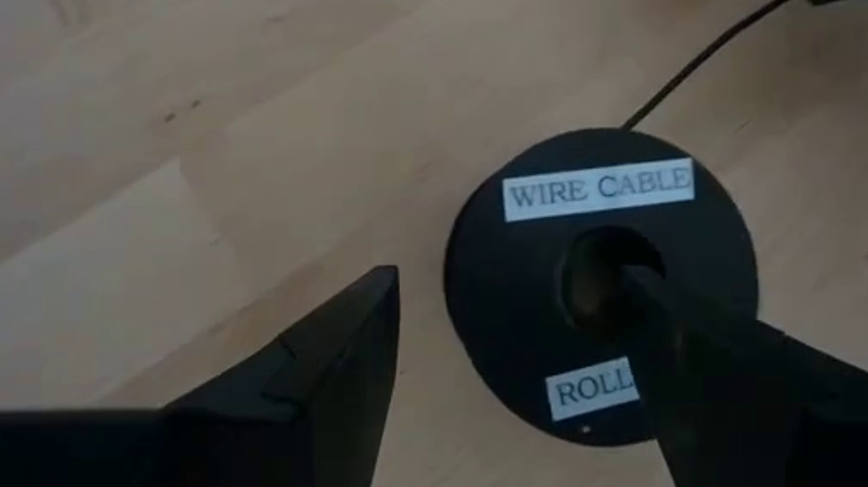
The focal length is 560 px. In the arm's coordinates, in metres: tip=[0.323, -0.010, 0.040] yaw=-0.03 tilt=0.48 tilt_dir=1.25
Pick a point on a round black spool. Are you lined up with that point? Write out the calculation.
Round black spool: at (526, 317)
Going straight down, the gripper lands at: (502, 289)
Error right in the picture ≈ 0.005 m
Error up in the picture ≈ -0.006 m
Picture right, in the arm's axes = (cos(yaw), sin(yaw)) = (cos(-0.03), sin(-0.03)) = (1.000, -0.030)
Picture up, in the arm's axes = (-sin(yaw), cos(yaw)) = (0.030, 1.000)
Move = error right × picture right + error up × picture up = 0.005 × (1.000, -0.030) + (-0.006) × (0.030, 1.000) = (0.005, -0.006) m
Goal = tip + move = (0.323, -0.010) + (0.005, -0.006) = (0.328, -0.016) m
Length of the move = √(0.005² + (-0.006)²) = 0.008 m
Lined up (within 0.02 m)? 0.008 < 0.02, so yes
